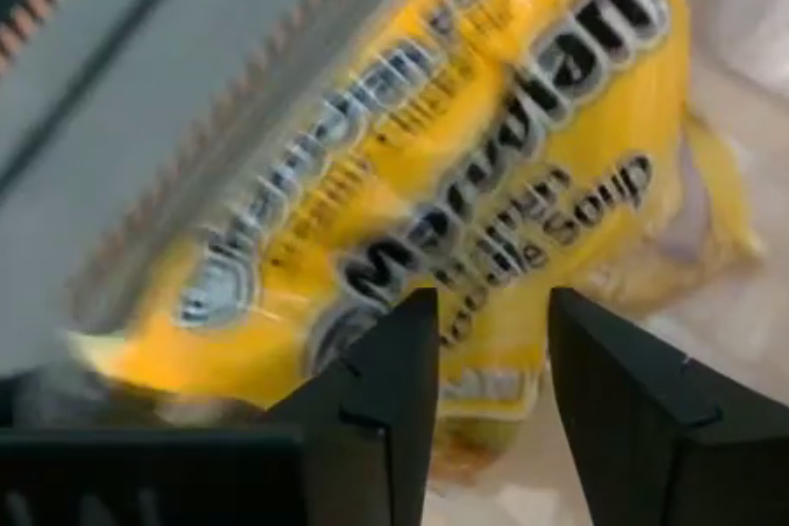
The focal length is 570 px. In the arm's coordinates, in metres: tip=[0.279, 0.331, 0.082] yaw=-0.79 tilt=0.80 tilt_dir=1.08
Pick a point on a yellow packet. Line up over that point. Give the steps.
Yellow packet: at (451, 193)
Spot straight below the gripper: (502, 326)
Error right in the picture ≈ -0.004 m
Error up in the picture ≈ 0.021 m
Picture right, in the arm's axes = (cos(yaw), sin(yaw)) = (cos(-0.79), sin(-0.79)) = (0.704, -0.710)
Picture up, in the arm's axes = (-sin(yaw), cos(yaw)) = (0.710, 0.704)
Move = error right × picture right + error up × picture up = -0.004 × (0.704, -0.710) + 0.021 × (0.710, 0.704) = (0.012, 0.018) m
New position = tip + move = (0.279, 0.331) + (0.012, 0.018) = (0.291, 0.349) m
Distance to move = √(0.012² + 0.018²) = 0.022 m
Lined up to begin with (within 0.02 m)? 0.022 ≥ 0.02, so no
